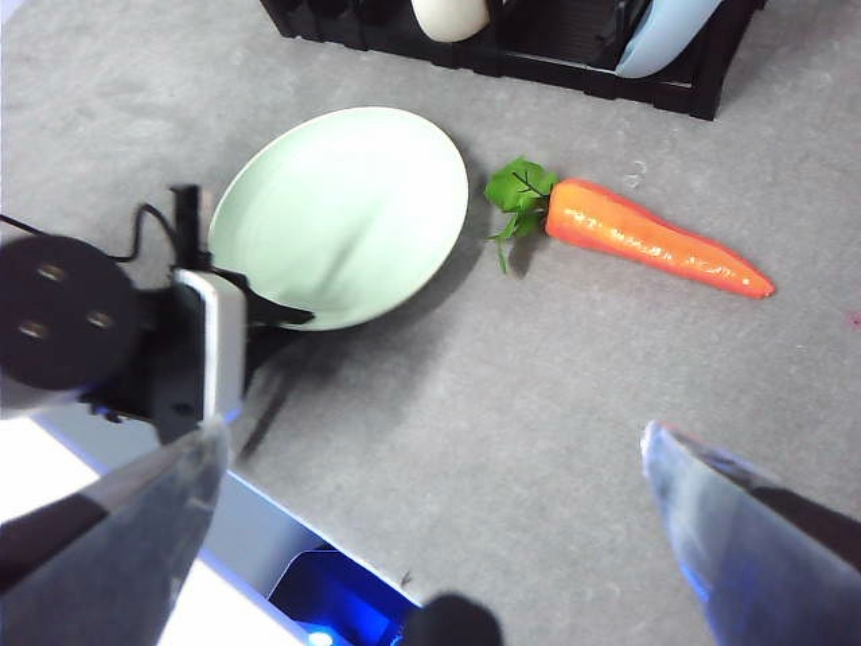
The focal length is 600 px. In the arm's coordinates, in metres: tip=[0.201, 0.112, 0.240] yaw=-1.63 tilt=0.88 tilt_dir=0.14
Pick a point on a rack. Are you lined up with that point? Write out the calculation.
Rack: pixel (567, 43)
Where the gripper would land if lowered straight down: (534, 563)
Offset right in the image ≈ 0.052 m
Offset up in the image ≈ 0.367 m
Image right, in the arm's axes = (cos(yaw), sin(yaw)) = (cos(-1.63), sin(-1.63)) = (-0.059, -0.998)
Image up, in the arm's axes = (-sin(yaw), cos(yaw)) = (0.998, -0.059)
Move = offset right × image right + offset up × image up = 0.052 × (-0.059, -0.998) + 0.367 × (0.998, -0.059) = (0.363, -0.074) m
Target = tip + move = (0.201, 0.112) + (0.363, -0.074) = (0.564, 0.038) m
Length of the move = √(0.363² + (-0.074)²) = 0.370 m
Lined up (within 0.02 m)? 0.370 ≥ 0.02, so no
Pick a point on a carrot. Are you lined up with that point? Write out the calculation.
Carrot: pixel (581, 214)
Where the gripper would land if lowered straight down: (534, 563)
Offset right in the image ≈ 0.047 m
Offset up in the image ≈ 0.194 m
Image right, in the arm's axes = (cos(yaw), sin(yaw)) = (cos(-1.63), sin(-1.63)) = (-0.059, -0.998)
Image up, in the arm's axes = (-sin(yaw), cos(yaw)) = (0.998, -0.059)
Move = offset right × image right + offset up × image up = 0.047 × (-0.059, -0.998) + 0.194 × (0.998, -0.059) = (0.191, -0.058) m
Target = tip + move = (0.201, 0.112) + (0.191, -0.058) = (0.392, 0.054) m
Length of the move = √(0.191² + (-0.058)²) = 0.200 m
Lined up (within 0.02 m)? 0.200 ≥ 0.02, so no
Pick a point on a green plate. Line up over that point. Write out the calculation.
Green plate: pixel (342, 216)
Where the gripper would land if lowered straight down: (534, 563)
Offset right in the image ≈ -0.129 m
Offset up in the image ≈ 0.251 m
Image right, in the arm's axes = (cos(yaw), sin(yaw)) = (cos(-1.63), sin(-1.63)) = (-0.059, -0.998)
Image up, in the arm's axes = (-sin(yaw), cos(yaw)) = (0.998, -0.059)
Move = offset right × image right + offset up × image up = -0.129 × (-0.059, -0.998) + 0.251 × (0.998, -0.059) = (0.258, 0.114) m
Target = tip + move = (0.201, 0.112) + (0.258, 0.114) = (0.459, 0.226) m
Length of the move = √(0.258² + 0.114²) = 0.282 m
Already lined up (within 0.02 m)? 0.282 ≥ 0.02, so no
